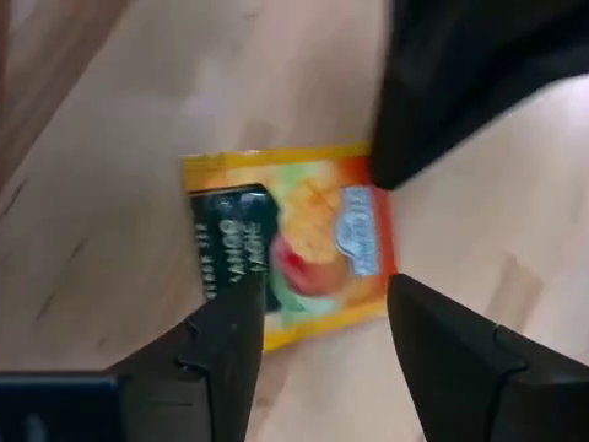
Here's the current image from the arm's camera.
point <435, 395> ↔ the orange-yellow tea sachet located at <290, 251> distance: 0.069 m.
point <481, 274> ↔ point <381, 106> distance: 0.105 m.
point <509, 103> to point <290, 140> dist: 0.070 m.
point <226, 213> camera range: 0.128 m.
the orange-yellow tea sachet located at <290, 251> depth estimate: 0.137 m.
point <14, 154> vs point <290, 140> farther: Point <290, 140>.
